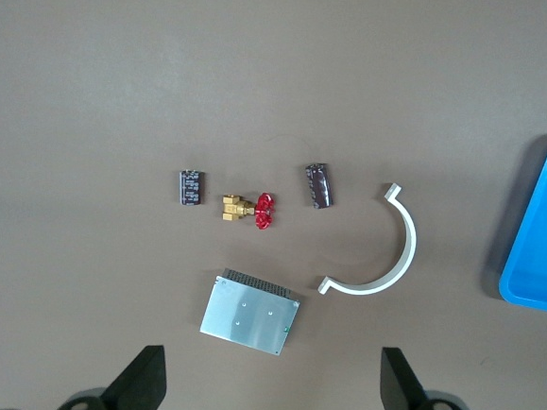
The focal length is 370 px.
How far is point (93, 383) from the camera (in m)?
0.623
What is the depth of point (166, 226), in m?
0.556
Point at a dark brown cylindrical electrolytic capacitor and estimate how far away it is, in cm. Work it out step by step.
Location: (321, 192)
Endpoints: (315, 163), (323, 207)
Size in the image = sqrt((323 - 315)^2 + (207 - 163)^2) = 45 px
Actual size ≈ 6.4 cm
Distance = focal length * actual size / size in the image = 370 * 6.4 / 45 = 52.6 cm
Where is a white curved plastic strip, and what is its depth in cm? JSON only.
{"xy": [369, 288], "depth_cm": 56.2}
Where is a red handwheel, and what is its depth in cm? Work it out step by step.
Location: (264, 210)
Endpoints: (264, 193), (264, 229)
Size in the image = 229 - 193 = 36 px
Actual size ≈ 5.0 cm
Distance = focal length * actual size / size in the image = 370 * 5.0 / 36 = 51.4 cm
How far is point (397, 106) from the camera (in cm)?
51.6
